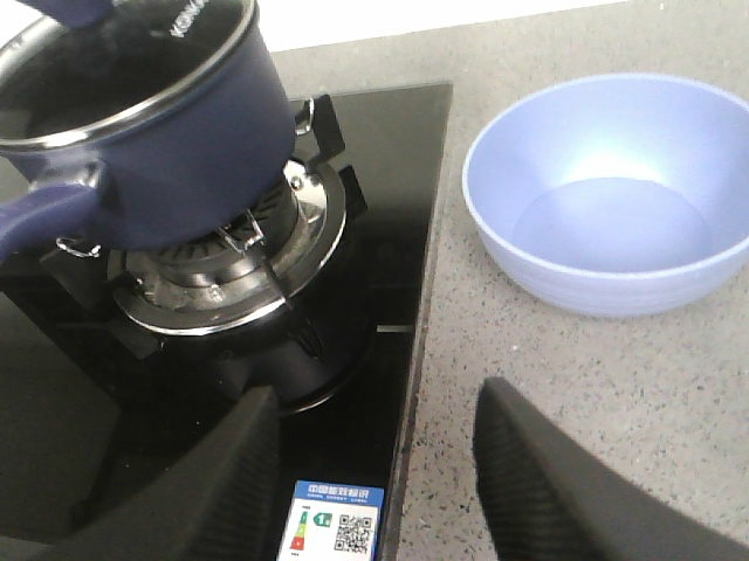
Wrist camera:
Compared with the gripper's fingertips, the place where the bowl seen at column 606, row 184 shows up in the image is higher.
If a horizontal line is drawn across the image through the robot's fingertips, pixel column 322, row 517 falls below it.
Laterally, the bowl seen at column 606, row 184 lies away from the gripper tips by 15 cm to the right.
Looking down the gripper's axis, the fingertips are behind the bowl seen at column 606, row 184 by 26 cm.
